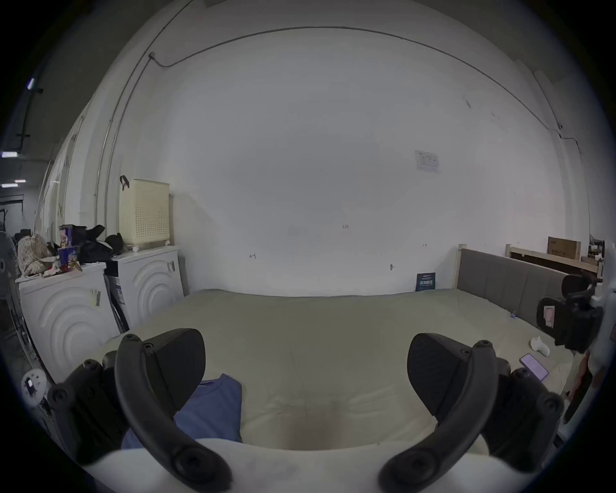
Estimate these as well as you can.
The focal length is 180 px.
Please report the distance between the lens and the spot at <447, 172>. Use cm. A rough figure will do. about 107 cm
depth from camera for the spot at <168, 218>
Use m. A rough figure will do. about 1.15 m
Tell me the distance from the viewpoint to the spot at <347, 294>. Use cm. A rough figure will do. about 121 cm
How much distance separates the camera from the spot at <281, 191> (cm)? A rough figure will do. about 117 cm
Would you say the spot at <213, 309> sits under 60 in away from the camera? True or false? true
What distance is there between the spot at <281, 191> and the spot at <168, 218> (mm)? about 930 mm
